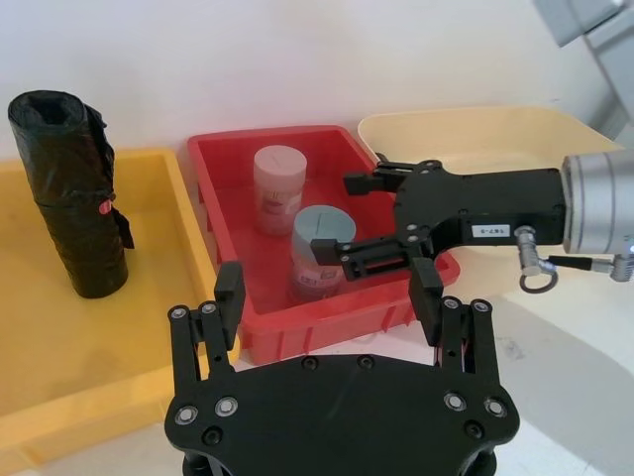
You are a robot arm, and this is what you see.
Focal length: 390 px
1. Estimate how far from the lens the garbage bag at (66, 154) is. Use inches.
9.3 in
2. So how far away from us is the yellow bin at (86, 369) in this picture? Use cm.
28.3 cm
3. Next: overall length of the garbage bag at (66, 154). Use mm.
160 mm
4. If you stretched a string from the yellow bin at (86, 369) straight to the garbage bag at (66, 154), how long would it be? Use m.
0.155 m
